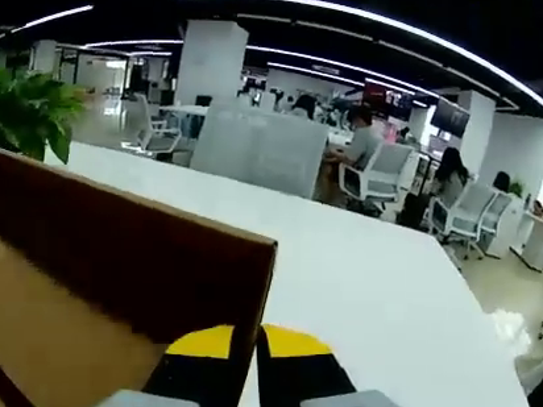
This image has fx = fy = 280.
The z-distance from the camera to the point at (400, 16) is 2.747 m.
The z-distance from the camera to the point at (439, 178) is 2.504 m.
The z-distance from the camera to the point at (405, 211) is 3.283 m.
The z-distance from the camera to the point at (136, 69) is 4.638 m.
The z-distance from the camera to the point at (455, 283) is 0.581 m.
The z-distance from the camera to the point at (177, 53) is 4.703 m.
